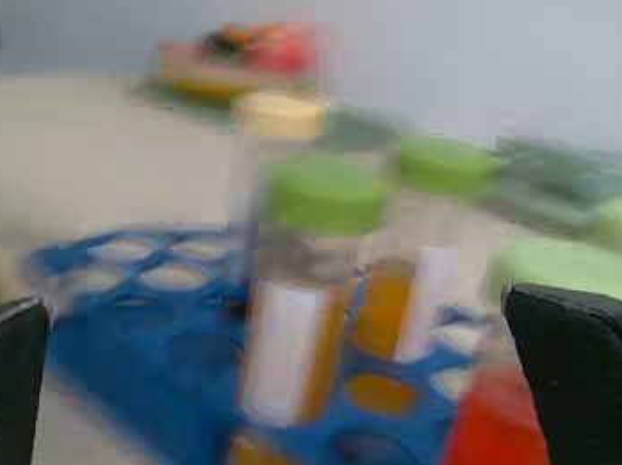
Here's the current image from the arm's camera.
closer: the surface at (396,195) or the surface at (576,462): the surface at (576,462)
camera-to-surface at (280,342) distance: 20 centimetres
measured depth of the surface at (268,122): 26 centimetres
